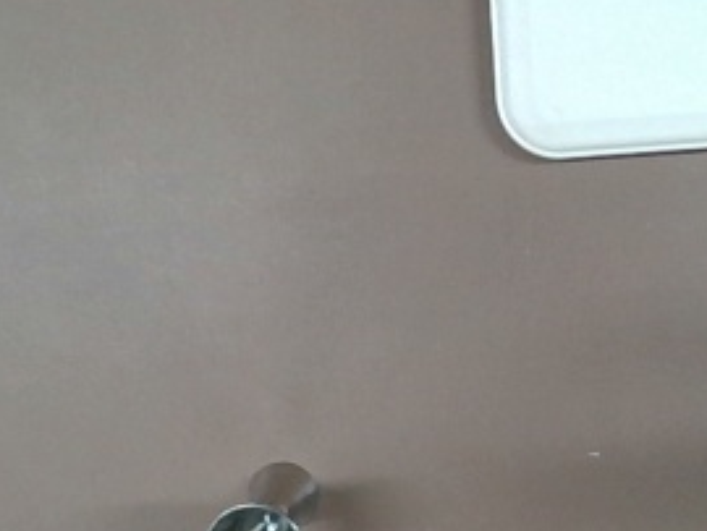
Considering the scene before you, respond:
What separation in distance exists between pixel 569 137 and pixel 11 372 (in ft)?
1.132

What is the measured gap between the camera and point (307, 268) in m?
0.583

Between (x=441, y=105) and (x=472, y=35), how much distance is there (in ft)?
0.138

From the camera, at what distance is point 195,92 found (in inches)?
23.09

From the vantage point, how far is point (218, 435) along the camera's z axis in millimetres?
586

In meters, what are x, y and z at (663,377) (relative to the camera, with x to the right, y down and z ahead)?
(0.178, 0.065, 0.571)

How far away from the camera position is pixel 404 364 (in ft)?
1.901

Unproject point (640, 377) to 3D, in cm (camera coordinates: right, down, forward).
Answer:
(16.5, 6.5, 57.2)

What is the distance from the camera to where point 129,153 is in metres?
0.589

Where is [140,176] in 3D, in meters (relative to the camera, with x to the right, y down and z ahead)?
(-0.119, -0.049, 0.588)

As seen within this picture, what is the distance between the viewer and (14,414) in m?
0.593

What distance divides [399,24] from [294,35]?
5.8cm

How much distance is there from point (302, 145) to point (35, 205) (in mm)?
156

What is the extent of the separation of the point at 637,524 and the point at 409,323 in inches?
6.99

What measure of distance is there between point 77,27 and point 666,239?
0.351 m

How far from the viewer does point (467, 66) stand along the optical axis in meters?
0.577

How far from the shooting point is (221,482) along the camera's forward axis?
586 millimetres

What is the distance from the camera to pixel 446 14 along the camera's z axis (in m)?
0.578
